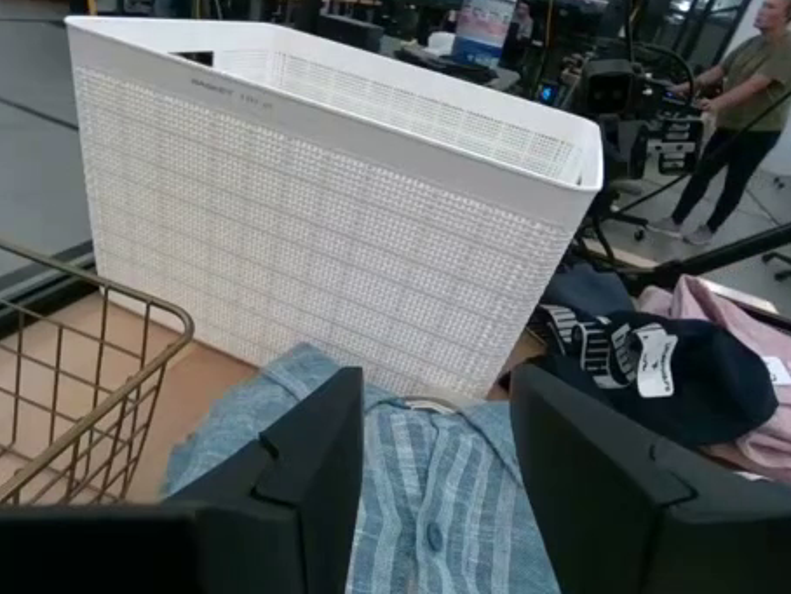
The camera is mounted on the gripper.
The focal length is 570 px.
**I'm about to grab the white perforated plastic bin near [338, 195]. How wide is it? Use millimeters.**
336 mm.

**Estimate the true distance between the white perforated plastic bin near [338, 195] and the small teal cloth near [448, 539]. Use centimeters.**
20.3 cm.

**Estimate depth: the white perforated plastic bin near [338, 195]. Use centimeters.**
34.9 cm.

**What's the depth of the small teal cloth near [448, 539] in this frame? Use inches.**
10.3 in.

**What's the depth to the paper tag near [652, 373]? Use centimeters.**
49.0 cm.

